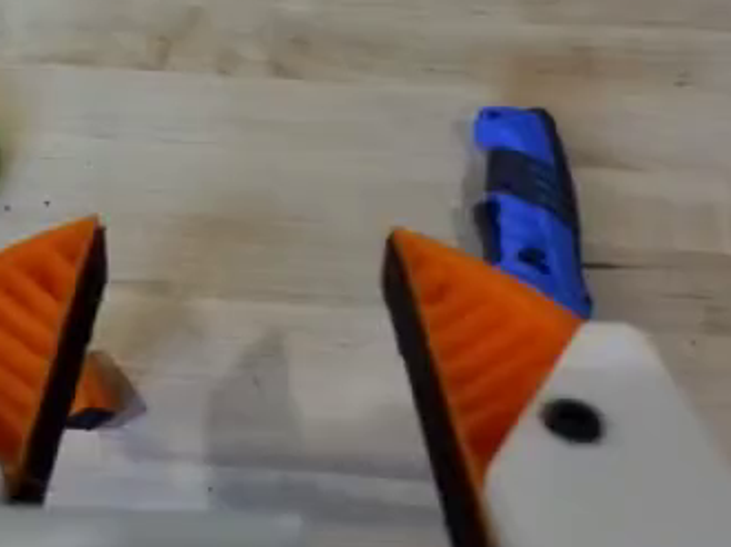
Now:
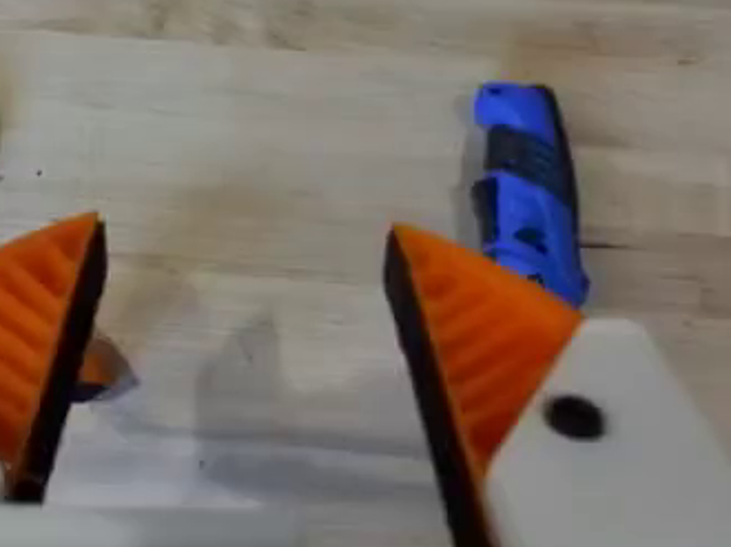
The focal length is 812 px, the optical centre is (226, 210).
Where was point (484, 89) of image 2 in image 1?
[482, 113]
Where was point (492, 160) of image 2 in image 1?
[493, 182]
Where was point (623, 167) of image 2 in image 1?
[624, 187]
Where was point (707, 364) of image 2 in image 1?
[715, 382]
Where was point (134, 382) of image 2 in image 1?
[142, 408]
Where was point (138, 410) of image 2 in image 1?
[146, 437]
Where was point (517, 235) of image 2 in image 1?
[519, 256]
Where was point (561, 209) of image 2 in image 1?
[562, 229]
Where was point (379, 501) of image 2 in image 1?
[389, 525]
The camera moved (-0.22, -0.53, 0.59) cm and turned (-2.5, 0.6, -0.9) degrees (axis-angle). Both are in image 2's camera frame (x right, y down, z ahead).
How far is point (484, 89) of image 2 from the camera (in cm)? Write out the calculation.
Same point in image 1: (482, 113)
Lens distortion: small
Without the rotation = (482, 113) rotated by (2.5, -0.6, 0.9) degrees = (476, 81)
Shift in x = 476 − 484 = -8 px, too small to triangulate
Depth ≈ 44.9 cm
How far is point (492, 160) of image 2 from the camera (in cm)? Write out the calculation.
Same point in image 1: (493, 182)
Lens distortion: small
Without the rotation = (493, 182) rotated by (2.5, -0.6, 0.9) degrees = (485, 151)
Shift in y = 151 − 160 = -9 px, too small to triangulate
Depth ≈ 44.1 cm
